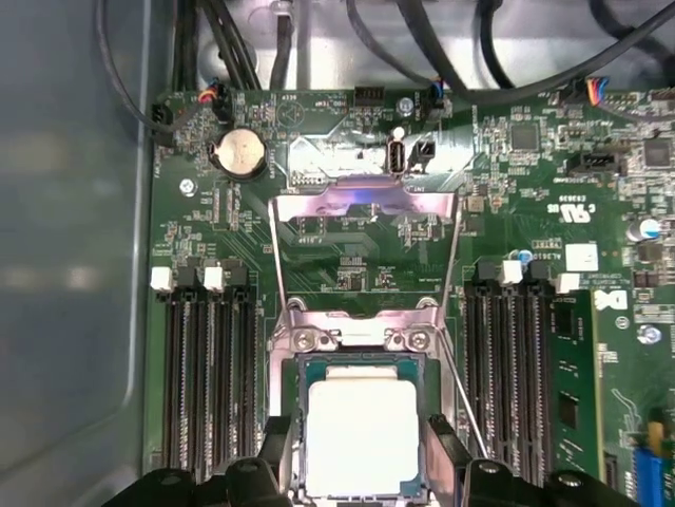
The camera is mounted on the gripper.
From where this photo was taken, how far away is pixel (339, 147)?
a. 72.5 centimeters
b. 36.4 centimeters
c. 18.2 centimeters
c
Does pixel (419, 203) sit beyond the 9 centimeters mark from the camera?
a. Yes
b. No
a
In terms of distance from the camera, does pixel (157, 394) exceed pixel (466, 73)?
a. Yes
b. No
b
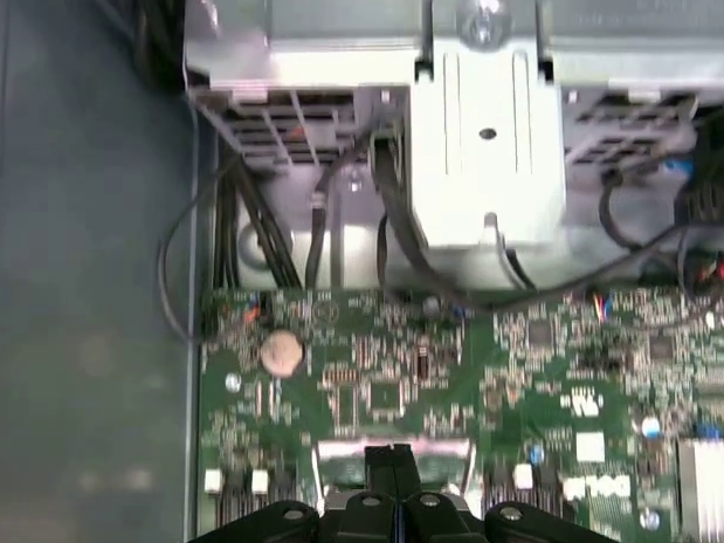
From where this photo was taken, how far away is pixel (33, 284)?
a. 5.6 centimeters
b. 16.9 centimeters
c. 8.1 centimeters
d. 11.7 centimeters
d
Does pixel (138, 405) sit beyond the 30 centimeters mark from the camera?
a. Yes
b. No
b
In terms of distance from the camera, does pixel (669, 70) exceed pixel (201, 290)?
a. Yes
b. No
b
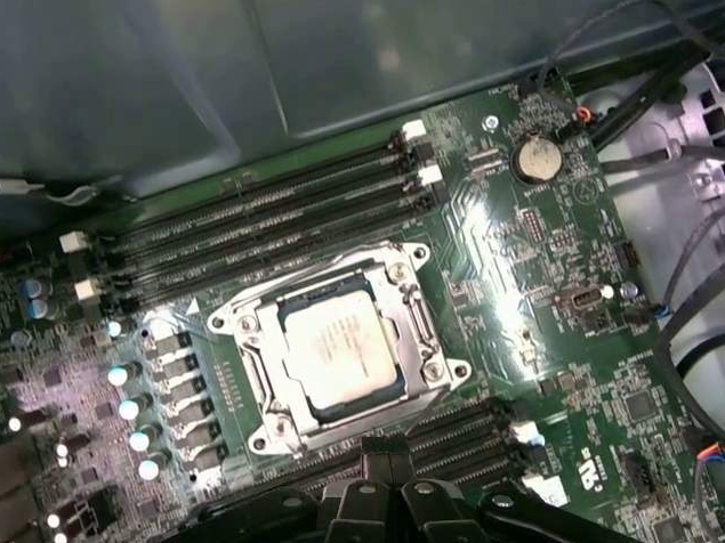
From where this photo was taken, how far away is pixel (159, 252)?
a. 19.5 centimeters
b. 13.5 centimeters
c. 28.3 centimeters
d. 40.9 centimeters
a
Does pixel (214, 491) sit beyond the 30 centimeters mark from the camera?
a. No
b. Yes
a
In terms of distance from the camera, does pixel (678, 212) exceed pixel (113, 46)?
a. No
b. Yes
b
